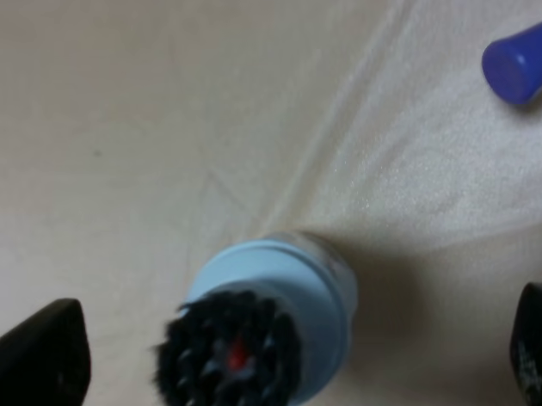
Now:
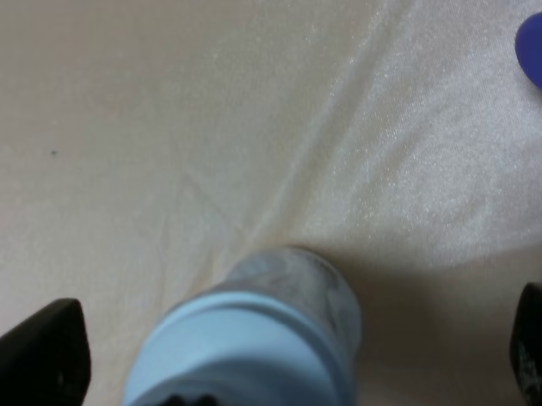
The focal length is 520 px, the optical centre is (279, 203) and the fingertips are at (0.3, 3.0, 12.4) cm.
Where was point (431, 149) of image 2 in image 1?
[418, 151]
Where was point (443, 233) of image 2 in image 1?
[428, 221]
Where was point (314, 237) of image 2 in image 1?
[318, 225]
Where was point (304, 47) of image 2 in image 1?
[311, 66]
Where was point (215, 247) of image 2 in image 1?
[234, 233]
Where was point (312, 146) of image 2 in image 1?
[317, 149]
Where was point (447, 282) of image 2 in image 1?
[431, 263]
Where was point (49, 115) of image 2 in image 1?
[91, 120]
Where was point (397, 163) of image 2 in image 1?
[389, 162]
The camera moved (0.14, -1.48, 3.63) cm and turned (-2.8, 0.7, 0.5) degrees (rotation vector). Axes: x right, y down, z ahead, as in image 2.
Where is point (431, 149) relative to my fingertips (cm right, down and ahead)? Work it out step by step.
Match in image 1: (418, 151)
Lens distortion: small
Without the rotation = (418, 151) rotated by (2.8, -0.7, -0.5) degrees = (411, 124)
Parallax in y = 124 − 149 = -25 px
Pixels from centre = 124 − 203 = -79 px
Depth = (focal length × move down − pixels from centre × move ahead) / parallax = (520 × (-1.48) − (-79) × 3.63) / (-25) = (-769.6 − (-286.77)) / (-25) = -482.83 / (-25) = 19.3 cm
Right of the camera = (x − centre x) × depth / focal length = (431 − 279) × 19.3 / 520 = 5.6 cm
Down from the camera = (y − centre y) × depth / focal length = (149 − 203) × 19.3 / 520 = -2.0 cm
From the fingertips = (right, down, depth) − fingertips = (5.6, -2.0, 19.3) − (0.3, 3.0, 12.4) = (5.3, -5.0, 6.9) cm
Between the fingers? no
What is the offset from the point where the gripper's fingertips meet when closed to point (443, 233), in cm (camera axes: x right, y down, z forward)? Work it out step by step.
Match in image 1: (428, 221)
Lens distortion: small
Without the rotation = (428, 221) rotated by (2.8, -0.7, -0.5) degrees = (421, 194)
Parallax in y = 194 − 233 = -39 px
Pixels from centre = 194 − 203 = -9 px
Depth = (focal length × move down − pixels from centre × move ahead) / parallax = (520 × (-1.48) − (-9) × 3.63) / (-39) = (-769.6 − (-32.67)) / (-39) = -736.93 / (-39) = 18.9 cm
Right of the camera = (x − centre x) × depth / focal length = (443 − 279) × 18.9 / 520 = 6.0 cm
Down from the camera = (y − centre y) × depth / focal length = (233 − 203) × 18.9 / 520 = 1.1 cm
From the fingertips = (right, down, depth) − fingertips = (6.0, 1.1, 18.9) − (0.3, 3.0, 12.4) = (5.7, -1.9, 6.5) cm
Between the fingers? no
